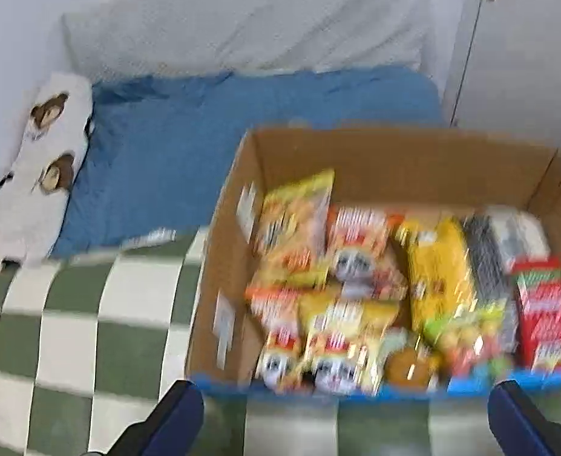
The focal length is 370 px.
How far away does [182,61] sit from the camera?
1.280 m

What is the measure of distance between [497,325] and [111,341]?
0.326 meters

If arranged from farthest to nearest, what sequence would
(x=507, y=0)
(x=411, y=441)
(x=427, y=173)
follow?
(x=507, y=0)
(x=427, y=173)
(x=411, y=441)

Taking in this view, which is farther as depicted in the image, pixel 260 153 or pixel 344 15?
pixel 344 15

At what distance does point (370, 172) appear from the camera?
0.351 meters

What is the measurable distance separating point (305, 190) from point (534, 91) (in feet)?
5.467

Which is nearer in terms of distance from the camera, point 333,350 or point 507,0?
point 333,350

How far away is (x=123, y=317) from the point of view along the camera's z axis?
30.8 centimetres

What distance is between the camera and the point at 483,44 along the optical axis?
127.0cm

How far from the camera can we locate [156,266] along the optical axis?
0.342 m

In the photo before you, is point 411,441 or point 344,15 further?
point 344,15

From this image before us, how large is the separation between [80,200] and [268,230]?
0.830m

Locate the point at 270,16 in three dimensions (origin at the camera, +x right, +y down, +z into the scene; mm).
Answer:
(-64, -754, 1175)

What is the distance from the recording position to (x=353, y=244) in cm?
31.0

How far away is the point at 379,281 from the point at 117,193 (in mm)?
852

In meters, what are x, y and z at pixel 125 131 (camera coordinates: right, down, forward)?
(-0.512, -0.322, 1.121)

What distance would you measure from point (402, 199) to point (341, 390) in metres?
0.216

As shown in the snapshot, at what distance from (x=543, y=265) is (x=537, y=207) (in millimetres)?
92

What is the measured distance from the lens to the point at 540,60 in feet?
4.146

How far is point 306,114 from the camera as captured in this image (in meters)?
1.079

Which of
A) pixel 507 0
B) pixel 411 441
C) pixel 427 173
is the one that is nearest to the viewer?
pixel 411 441

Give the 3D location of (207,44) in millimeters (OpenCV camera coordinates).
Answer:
(-287, -675, 1240)

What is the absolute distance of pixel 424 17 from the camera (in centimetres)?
113.8
